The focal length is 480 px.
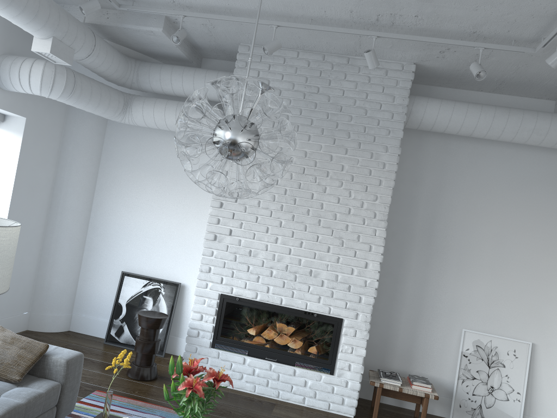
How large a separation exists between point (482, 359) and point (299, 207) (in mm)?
2303

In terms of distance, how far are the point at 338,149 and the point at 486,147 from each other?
5.10ft

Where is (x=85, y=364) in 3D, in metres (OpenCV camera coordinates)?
(-1.78, 1.43, 4.44)

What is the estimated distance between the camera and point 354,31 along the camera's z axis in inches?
147

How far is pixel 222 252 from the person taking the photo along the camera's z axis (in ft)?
14.9

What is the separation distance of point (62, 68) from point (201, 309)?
2.48m

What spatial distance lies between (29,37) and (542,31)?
4302mm

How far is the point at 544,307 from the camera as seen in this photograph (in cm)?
462

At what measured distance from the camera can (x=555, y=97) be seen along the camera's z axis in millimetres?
4607

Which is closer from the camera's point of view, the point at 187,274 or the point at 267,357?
the point at 267,357

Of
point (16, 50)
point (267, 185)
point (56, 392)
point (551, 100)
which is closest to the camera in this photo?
point (267, 185)

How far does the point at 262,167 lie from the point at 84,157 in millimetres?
3855

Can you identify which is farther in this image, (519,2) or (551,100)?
(551,100)

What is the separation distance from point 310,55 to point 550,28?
1.98m

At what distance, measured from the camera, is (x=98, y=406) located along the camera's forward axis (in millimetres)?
3605

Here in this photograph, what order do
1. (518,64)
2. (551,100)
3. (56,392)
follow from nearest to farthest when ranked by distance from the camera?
(56,392), (518,64), (551,100)

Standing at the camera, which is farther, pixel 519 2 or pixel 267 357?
pixel 267 357

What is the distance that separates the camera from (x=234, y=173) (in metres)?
4.56

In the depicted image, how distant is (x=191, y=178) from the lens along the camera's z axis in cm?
218

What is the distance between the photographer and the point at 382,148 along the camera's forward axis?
14.3 feet

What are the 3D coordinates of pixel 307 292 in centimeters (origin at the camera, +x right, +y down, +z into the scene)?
(27, 76, 440)

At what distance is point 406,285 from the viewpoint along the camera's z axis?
4.83m

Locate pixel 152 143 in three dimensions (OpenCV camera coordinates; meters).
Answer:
(-1.39, -0.72, 5.34)
